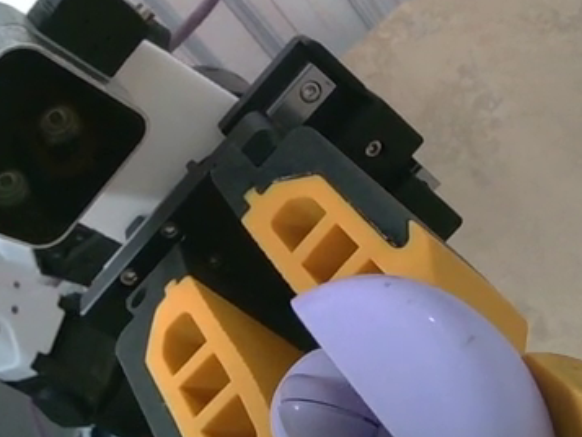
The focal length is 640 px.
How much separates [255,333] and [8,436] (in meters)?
0.651

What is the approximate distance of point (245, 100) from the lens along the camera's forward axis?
0.162 m

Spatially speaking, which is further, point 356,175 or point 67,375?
point 67,375

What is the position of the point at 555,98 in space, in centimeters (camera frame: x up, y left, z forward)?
(9.6, -20.9, 51.7)

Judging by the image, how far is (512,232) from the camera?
47.4cm

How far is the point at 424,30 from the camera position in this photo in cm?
66.4

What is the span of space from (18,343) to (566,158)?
1.383 feet

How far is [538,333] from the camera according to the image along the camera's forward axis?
0.424 meters

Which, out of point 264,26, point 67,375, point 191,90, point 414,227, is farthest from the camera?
point 264,26

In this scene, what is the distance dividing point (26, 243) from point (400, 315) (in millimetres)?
92

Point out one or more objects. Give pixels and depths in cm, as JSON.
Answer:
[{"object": "lid", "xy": [439, 392], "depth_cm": 8.0}]

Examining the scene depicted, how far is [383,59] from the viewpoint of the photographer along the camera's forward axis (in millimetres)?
676

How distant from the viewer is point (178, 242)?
0.518 ft

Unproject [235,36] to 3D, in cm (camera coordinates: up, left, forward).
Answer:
(21.6, 6.6, 74.1)

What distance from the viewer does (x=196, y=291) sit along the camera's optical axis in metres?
0.136

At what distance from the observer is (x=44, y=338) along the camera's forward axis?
1.554 feet

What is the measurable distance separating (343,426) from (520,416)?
0.082ft
